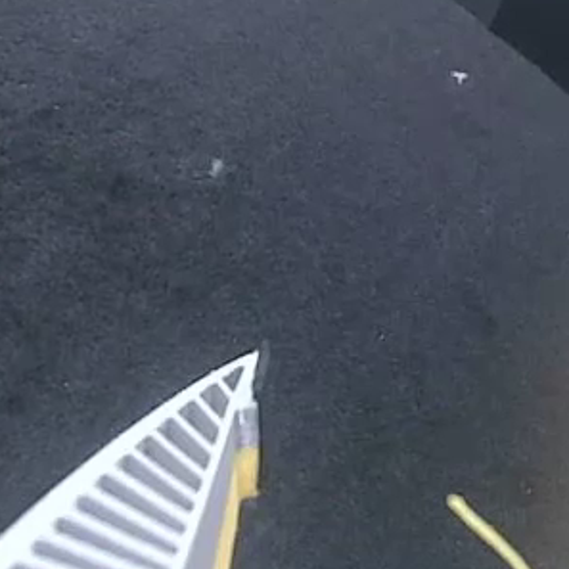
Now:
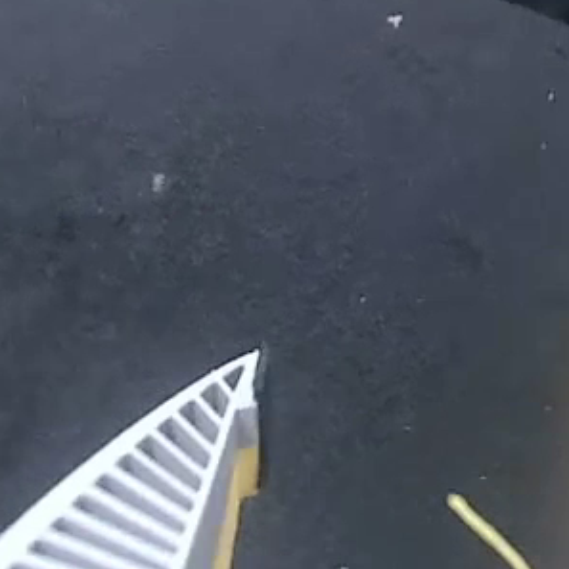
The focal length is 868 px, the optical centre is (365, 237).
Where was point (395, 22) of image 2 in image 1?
[459, 78]
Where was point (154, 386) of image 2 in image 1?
[173, 365]
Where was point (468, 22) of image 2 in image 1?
[524, 98]
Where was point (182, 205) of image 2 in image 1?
[233, 196]
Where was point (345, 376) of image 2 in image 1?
[351, 407]
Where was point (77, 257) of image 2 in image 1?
[124, 218]
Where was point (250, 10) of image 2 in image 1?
[329, 26]
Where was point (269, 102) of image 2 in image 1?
[330, 120]
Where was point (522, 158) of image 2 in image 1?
[548, 242]
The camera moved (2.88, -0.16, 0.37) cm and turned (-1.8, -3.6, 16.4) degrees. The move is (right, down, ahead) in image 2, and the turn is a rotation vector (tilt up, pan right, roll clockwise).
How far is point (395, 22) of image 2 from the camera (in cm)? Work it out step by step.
Match in image 1: (459, 78)
Lens distortion: small
Without the rotation = (459, 78) rotated by (1.8, 3.6, -16.4) degrees = (461, 21)
Shift in x = 461 − 395 = 66 px
Pixels from centre = 461 − 365 = 96 px
Depth = (focal length × move right − pixels from centre × move ahead) / shift = (868 × 2.88 − 96 × 0.37) / 66 = (2499.84 − 35.52) / 66 = 2464.32 / 66 = 37.3 cm
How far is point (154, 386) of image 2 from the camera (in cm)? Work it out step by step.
Match in image 1: (173, 365)
Lens distortion: small
Without the rotation = (173, 365) rotated by (1.8, 3.6, -16.4) degrees = (269, 377)
Shift in x = 269 − 154 = 115 px
Pixels from centre = 269 − 365 = -96 px
Depth = (focal length × move right − pixels from centre × move ahead) / shift = (868 × 2.88 − (-96) × 0.37) / 115 = (2499.84 − (-35.52)) / 115 = 2535.36 / 115 = 22.0 cm
